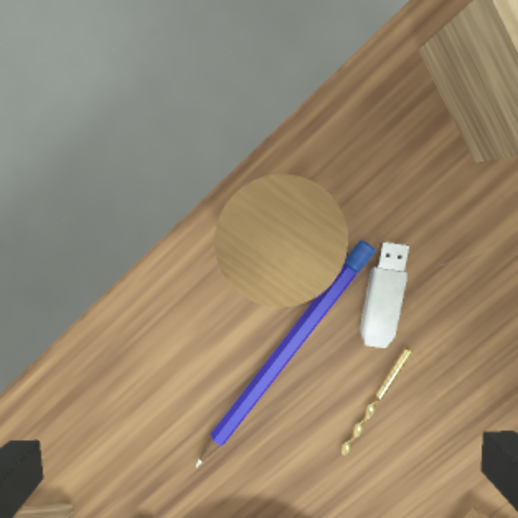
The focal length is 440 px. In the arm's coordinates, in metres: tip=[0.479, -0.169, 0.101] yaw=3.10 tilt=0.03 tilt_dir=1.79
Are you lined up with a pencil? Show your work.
Pencil: at (287, 348)
Where the gripper would land: (254, 329)
Error right in the picture ≈ 0.015 m
Error up in the picture ≈ -0.007 m
Picture right, in the arm's axes = (cos(yaw), sin(yaw)) = (cos(3.10), sin(3.10)) = (-0.999, 0.042)
Picture up, in the arm's axes = (-sin(yaw), cos(yaw)) = (-0.042, -0.999)
Move = error right × picture right + error up × picture up = 0.015 × (-0.999, 0.042) + (-0.007) × (-0.042, -0.999) = (-0.015, 0.008) m
New position = tip + move = (0.479, -0.169) + (-0.015, 0.008) = (0.464, -0.161) m
Length of the move = √((-0.015)² + 0.008²) = 0.017 m
Lined up (within 0.02 m)? 0.017 < 0.02, so yes
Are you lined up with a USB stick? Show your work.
USB stick: at (385, 296)
Where the gripper would land: (254, 329)
Error right in the picture ≈ 0.059 m
Error up in the picture ≈ 0.015 m
Picture right, in the arm's axes = (cos(yaw), sin(yaw)) = (cos(3.10), sin(3.10)) = (-0.999, 0.042)
Picture up, in the arm's axes = (-sin(yaw), cos(yaw)) = (-0.042, -0.999)
Move = error right × picture right + error up × picture up = 0.059 × (-0.999, 0.042) + 0.015 × (-0.042, -0.999) = (-0.060, -0.013) m
New position = tip + move = (0.479, -0.169) + (-0.060, -0.013) = (0.419, -0.182) m
Length of the move = √((-0.060)² + (-0.013)²) = 0.061 m
Lined up (within 0.02 m)? 0.061 ≥ 0.02, so no
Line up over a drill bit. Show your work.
Drill bit: at (378, 396)
Where the gripper would land: (254, 329)
Error right in the picture ≈ 0.058 m
Error up in the picture ≈ -0.034 m
Picture right, in the arm's axes = (cos(yaw), sin(yaw)) = (cos(3.10), sin(3.10)) = (-0.999, 0.042)
Picture up, in the arm's axes = (-sin(yaw), cos(yaw)) = (-0.042, -0.999)
Move = error right × picture right + error up × picture up = 0.058 × (-0.999, 0.042) + (-0.034) × (-0.042, -0.999) = (-0.057, 0.036) m
New position = tip + move = (0.479, -0.169) + (-0.057, 0.036) = (0.422, -0.133) m
Length of the move = √((-0.057)² + 0.036²) = 0.067 m
Lined up already (within 0.02 m)? 0.067 ≥ 0.02, so no
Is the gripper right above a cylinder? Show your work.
Cylinder: at (281, 240)
Where the gripper would land: (254, 329)
Error right in the picture ≈ 0.010 m
Error up in the picture ≈ 0.046 m
Picture right, in the arm's axes = (cos(yaw), sin(yaw)) = (cos(3.10), sin(3.10)) = (-0.999, 0.042)
Picture up, in the arm's axes = (-sin(yaw), cos(yaw)) = (-0.042, -0.999)
Move = error right × picture right + error up × picture up = 0.010 × (-0.999, 0.042) + 0.046 × (-0.042, -0.999) = (-0.012, -0.046) m
New position = tip + move = (0.479, -0.169) + (-0.012, -0.046) = (0.467, -0.215) m
Length of the move = √((-0.012)² + (-0.046)²) = 0.048 m
Lined up (within 0.02 m)? 0.048 ≥ 0.02, so no
